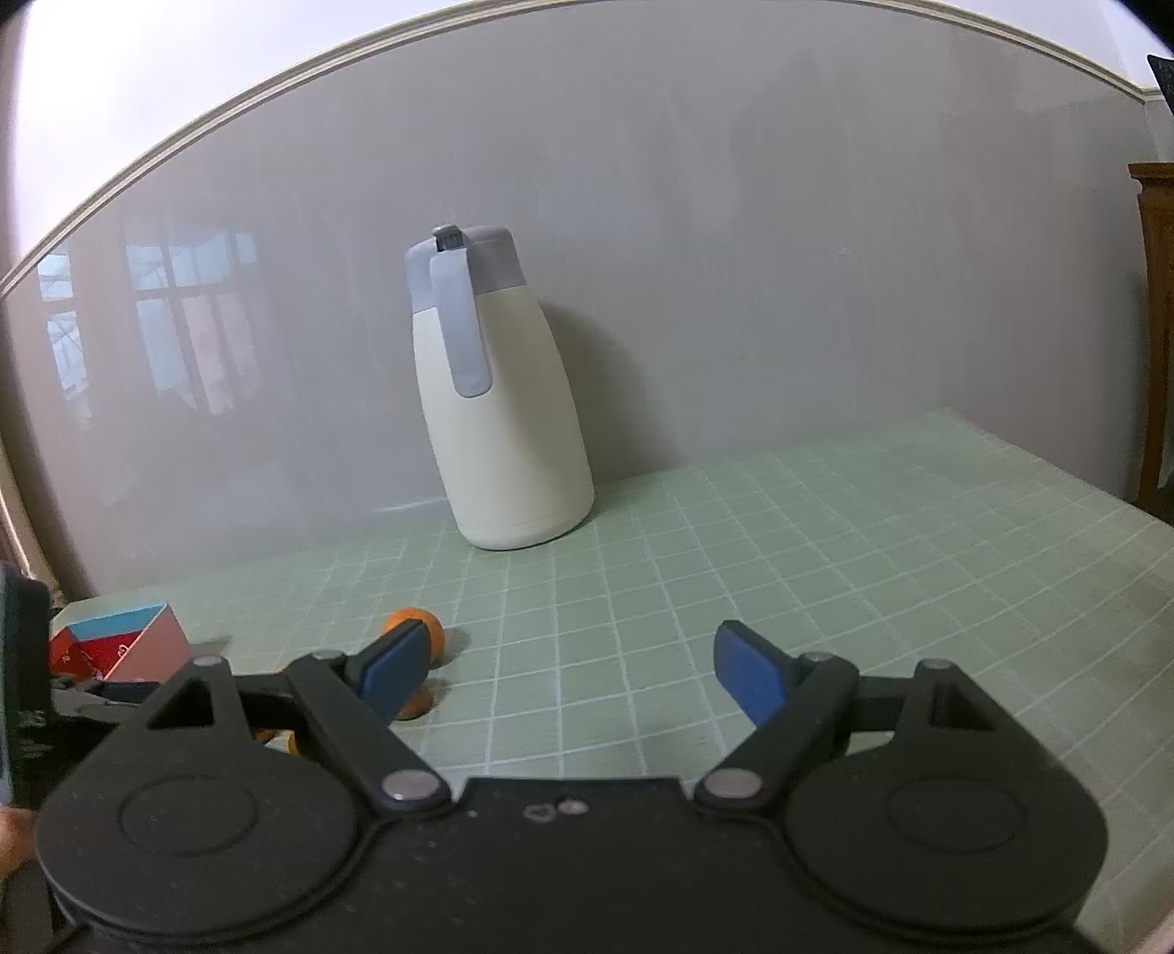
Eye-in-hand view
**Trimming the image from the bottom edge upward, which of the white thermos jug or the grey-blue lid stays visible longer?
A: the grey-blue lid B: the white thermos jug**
A

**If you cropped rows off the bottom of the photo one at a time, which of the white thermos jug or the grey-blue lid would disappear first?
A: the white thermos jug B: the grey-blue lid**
A

